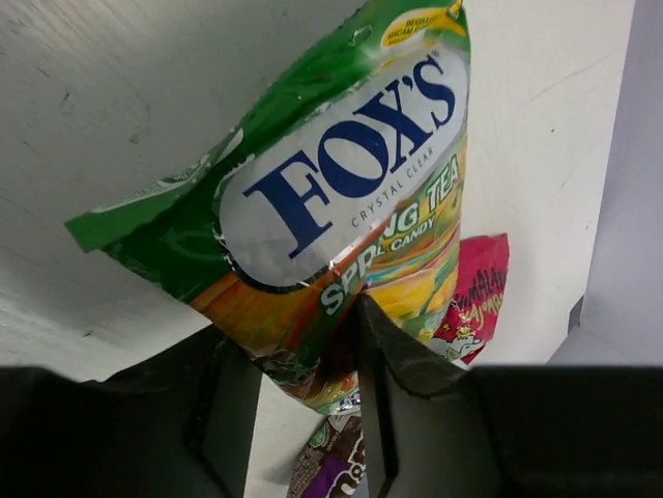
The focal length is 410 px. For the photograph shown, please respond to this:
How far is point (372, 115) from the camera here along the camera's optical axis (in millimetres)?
99

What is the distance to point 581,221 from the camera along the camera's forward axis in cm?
39.6

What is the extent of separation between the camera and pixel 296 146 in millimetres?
91

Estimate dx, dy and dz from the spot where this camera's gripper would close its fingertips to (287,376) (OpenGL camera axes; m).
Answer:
(-0.005, -0.017, 0.037)

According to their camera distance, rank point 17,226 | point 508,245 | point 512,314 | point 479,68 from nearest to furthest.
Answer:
point 17,226 → point 479,68 → point 508,245 → point 512,314

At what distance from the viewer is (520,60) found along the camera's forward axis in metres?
0.200

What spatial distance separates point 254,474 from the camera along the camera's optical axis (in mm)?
235

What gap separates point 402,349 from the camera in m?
0.089

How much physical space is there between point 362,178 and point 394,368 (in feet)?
0.153

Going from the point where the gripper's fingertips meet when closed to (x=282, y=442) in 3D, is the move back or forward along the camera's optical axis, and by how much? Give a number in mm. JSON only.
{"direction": "forward", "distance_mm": 88}

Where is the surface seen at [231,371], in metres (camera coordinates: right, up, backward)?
(-0.021, -0.028, -0.094)

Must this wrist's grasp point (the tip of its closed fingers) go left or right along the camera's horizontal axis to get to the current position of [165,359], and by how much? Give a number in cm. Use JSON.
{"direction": "left", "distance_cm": 2.7}

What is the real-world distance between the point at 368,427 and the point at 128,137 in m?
0.095

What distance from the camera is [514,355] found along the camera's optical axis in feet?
1.605

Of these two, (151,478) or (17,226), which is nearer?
(151,478)

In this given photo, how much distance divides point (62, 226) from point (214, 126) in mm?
50

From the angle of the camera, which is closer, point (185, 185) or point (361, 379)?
point (185, 185)

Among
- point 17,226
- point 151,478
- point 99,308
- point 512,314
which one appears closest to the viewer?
point 151,478

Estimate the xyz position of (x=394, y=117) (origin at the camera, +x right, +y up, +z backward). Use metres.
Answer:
(0.018, 0.034, -0.102)

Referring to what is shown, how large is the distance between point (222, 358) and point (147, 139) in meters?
0.063

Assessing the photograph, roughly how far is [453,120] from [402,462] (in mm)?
89

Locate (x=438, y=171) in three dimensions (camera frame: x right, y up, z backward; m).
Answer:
(0.033, 0.023, -0.117)

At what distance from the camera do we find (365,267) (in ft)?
0.368

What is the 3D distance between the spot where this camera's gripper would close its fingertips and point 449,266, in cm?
5.3

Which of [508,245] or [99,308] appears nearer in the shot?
[99,308]

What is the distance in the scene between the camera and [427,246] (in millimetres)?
132

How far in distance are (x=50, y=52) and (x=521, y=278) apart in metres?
0.370
